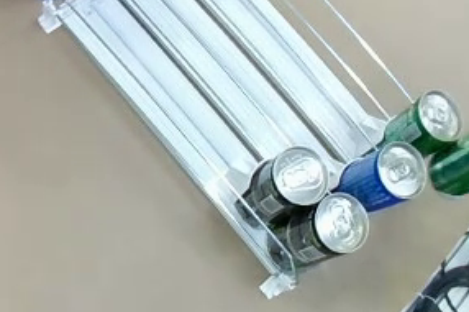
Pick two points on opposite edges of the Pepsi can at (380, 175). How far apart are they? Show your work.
Actual span ≈ 4.8 cm
Endpoints: (370, 155), (395, 204)
Span in pixels = sqrt((395 - 370)^2 + (204 - 155)^2) = 55 px
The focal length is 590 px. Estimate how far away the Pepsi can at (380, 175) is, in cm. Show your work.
Distance from the camera = focal length * actual span / span in pixels = 590 * 4.8 / 55 = 51.5 cm
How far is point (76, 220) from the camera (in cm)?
57.3
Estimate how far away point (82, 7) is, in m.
0.622
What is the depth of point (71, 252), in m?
0.565
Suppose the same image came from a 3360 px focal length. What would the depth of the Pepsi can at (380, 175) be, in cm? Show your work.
Distance from the camera = focal length * actual span / span in pixels = 3360 * 4.8 / 55 = 293.2 cm
